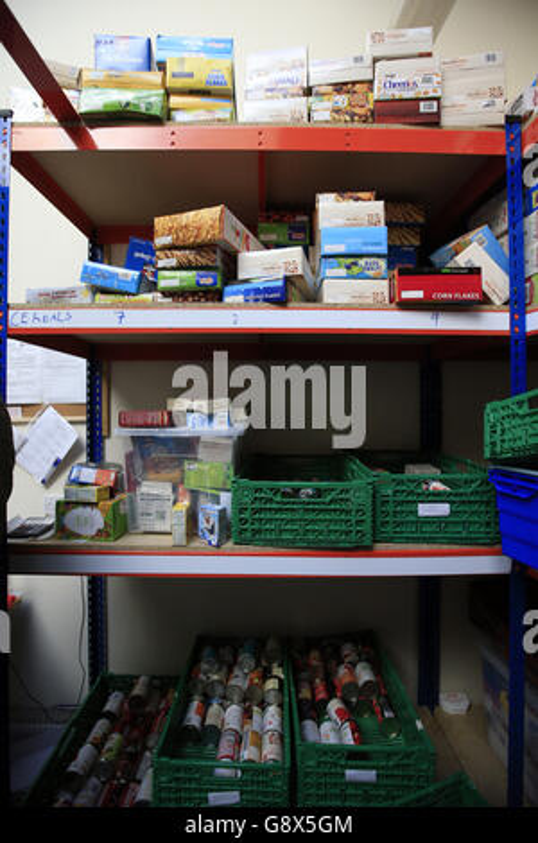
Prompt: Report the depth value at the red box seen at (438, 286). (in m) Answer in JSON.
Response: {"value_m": 1.43}

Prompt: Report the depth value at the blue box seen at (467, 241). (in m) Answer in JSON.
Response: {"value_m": 1.57}

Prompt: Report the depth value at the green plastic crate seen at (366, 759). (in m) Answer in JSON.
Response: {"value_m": 1.58}

